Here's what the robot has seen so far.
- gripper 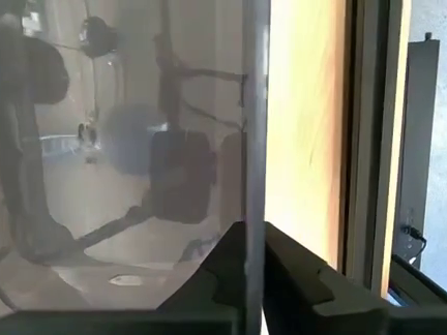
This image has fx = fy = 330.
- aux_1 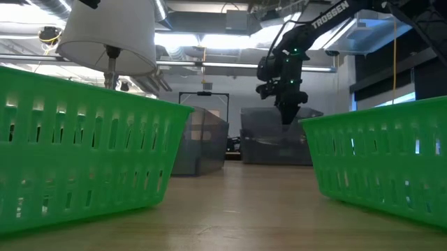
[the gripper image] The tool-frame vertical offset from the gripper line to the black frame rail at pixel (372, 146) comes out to 12 mm up.
